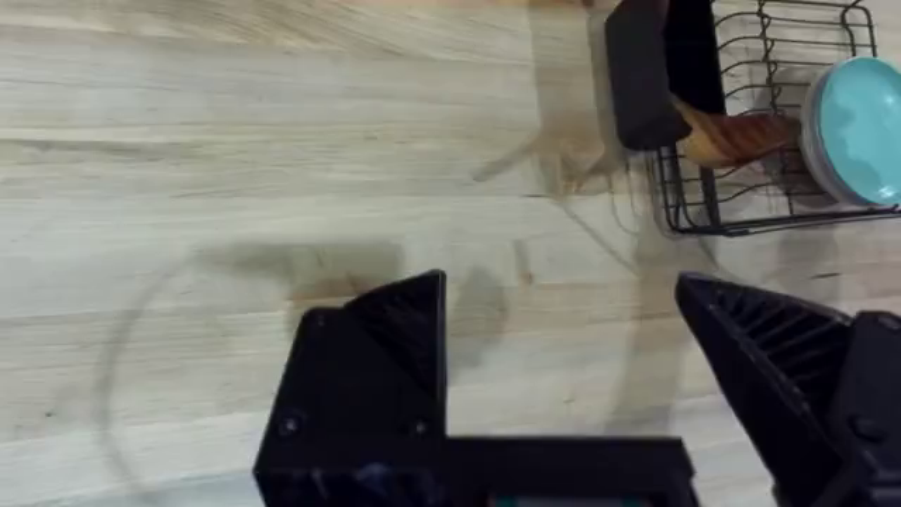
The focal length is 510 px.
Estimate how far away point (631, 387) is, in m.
0.547
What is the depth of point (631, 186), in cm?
56.6
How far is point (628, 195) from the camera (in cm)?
56.5
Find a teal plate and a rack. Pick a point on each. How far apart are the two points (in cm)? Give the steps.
Teal plate: pixel (862, 92), depth: about 61.9 cm
Rack: pixel (783, 37), depth: about 65.3 cm
Gap across the image: about 10.9 cm
Depth gap = 65.3 - 61.9 = 3.4 cm
Distance = sqrt(gap across the image^2 + depth gap^2) = sqrt(10.9^2 + 3.4^2) = 11.4 cm
